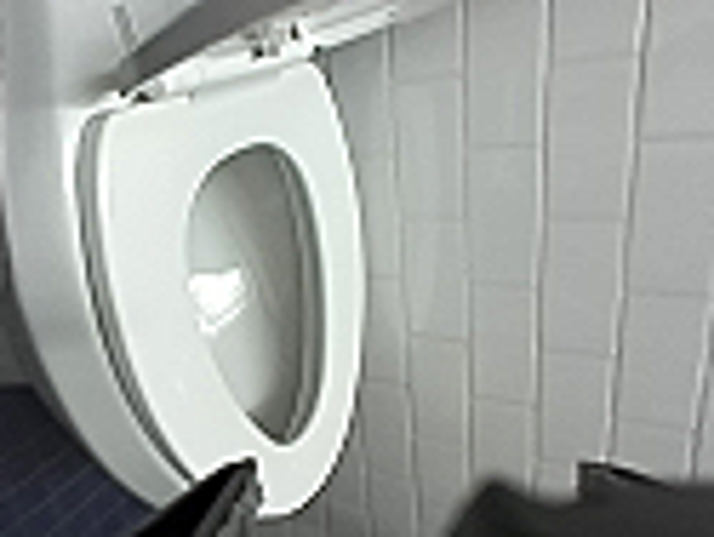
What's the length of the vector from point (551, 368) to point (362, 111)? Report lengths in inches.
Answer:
about 14.9 in
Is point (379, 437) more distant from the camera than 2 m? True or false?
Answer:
false
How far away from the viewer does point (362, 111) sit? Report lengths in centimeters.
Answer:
about 62.7 cm
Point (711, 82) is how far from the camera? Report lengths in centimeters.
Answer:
about 48.8 cm
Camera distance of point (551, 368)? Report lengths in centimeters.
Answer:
about 61.3 cm
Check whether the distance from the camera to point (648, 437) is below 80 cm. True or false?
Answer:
true
